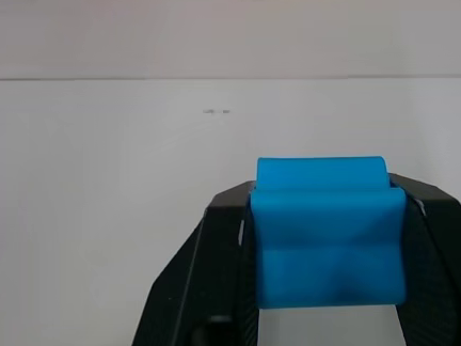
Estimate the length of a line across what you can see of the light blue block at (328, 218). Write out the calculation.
Physical size ≈ 3.0 cm
Opposite edges: (328, 158), (330, 306)
Size in pixels = sqrt((330 - 328)^2 + (306 - 158)^2) = 148 px
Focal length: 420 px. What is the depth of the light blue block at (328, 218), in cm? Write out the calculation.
Depth = focal length * physical size / size in pixels = 420 * 3.0 / 148 = 8.5 cm
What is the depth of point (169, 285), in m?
0.06
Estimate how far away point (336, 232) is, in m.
0.08
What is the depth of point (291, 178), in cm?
8.5
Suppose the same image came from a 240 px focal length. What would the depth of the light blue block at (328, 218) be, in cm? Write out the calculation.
Depth = focal length * physical size / size in pixels = 240 * 3.0 / 148 = 4.9 cm
